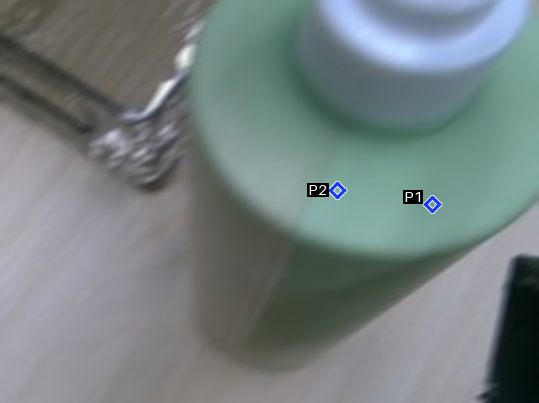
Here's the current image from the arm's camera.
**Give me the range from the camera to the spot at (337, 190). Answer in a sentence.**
From the viewpoint of this photo, the spot at (337, 190) is 119 mm away.

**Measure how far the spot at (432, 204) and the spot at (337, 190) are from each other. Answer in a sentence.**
A string stretched from the spot at (432, 204) to the spot at (337, 190) would measure 18 mm.

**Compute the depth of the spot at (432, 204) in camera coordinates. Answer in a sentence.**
The depth at the spot at (432, 204) is 121 mm.

